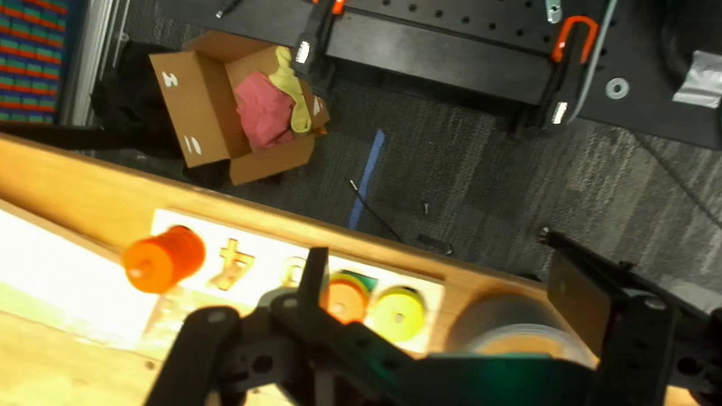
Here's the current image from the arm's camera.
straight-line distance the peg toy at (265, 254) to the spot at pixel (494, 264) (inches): 40.4
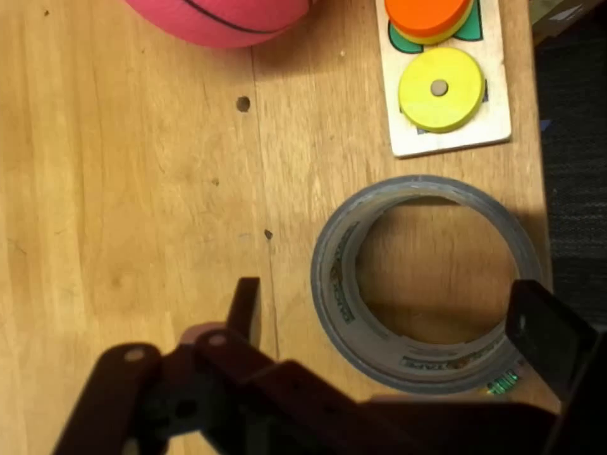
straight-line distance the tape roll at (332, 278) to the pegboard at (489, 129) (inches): 3.8
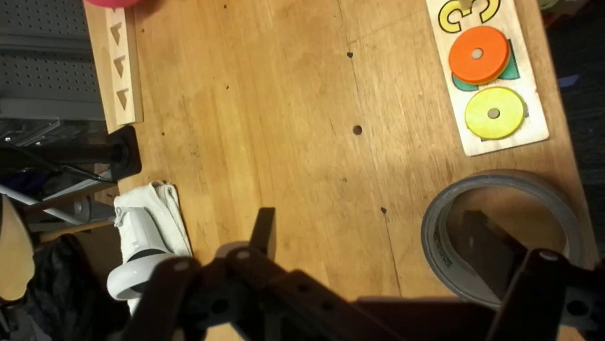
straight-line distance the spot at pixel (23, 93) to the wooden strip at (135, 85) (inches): 30.3
